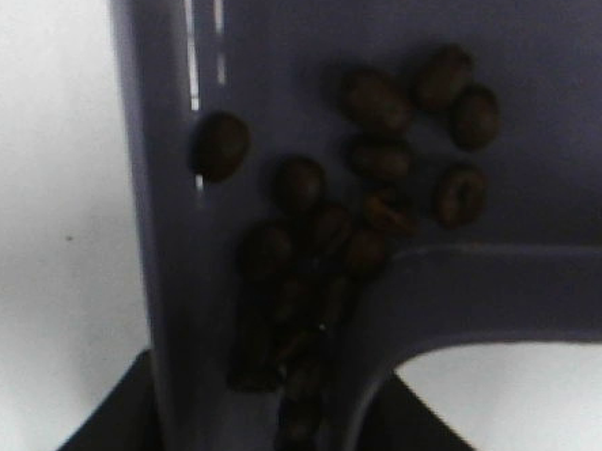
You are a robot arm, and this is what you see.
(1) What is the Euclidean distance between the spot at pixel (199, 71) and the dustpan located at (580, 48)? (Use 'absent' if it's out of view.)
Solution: 2.3 in
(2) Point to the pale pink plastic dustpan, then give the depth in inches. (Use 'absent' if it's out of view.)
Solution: absent
